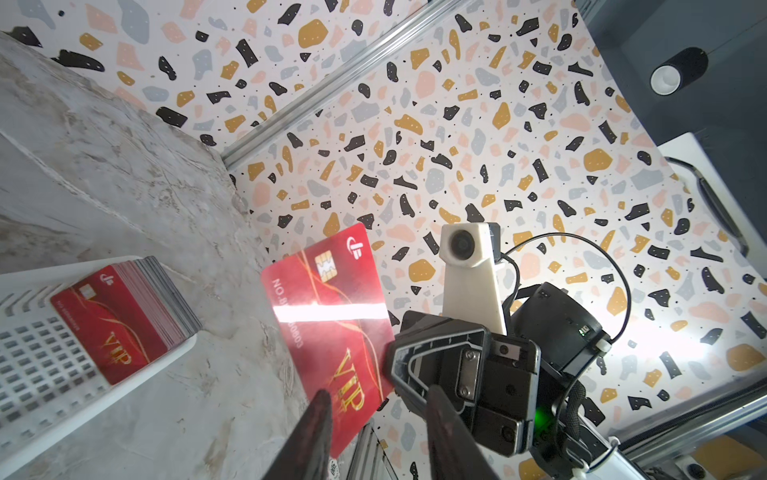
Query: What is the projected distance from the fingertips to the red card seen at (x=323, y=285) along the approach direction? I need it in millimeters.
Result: About 37 millimeters
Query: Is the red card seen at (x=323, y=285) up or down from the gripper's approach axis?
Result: Up
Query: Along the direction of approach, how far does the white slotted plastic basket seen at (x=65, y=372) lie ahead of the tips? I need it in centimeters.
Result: About 8.4 centimeters
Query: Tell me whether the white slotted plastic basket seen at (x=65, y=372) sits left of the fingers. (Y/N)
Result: Y
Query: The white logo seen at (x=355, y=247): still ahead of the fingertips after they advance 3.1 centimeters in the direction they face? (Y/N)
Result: Y
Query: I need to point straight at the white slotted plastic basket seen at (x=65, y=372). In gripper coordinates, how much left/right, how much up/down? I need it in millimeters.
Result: Left 244 millimeters, down 86 millimeters
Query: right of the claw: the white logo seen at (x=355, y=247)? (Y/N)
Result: N
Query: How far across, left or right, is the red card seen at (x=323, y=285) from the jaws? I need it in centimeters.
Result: Left 2.5 centimeters
